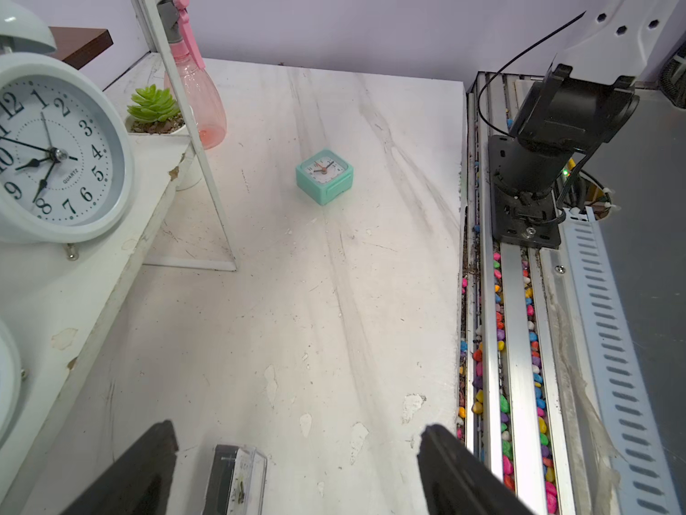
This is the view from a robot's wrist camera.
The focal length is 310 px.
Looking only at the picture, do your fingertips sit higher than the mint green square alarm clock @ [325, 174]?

No.

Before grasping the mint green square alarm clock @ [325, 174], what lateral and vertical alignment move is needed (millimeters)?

Jog 32 millimeters right and 6 millimeters up.

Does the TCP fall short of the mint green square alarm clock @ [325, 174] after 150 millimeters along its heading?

Yes

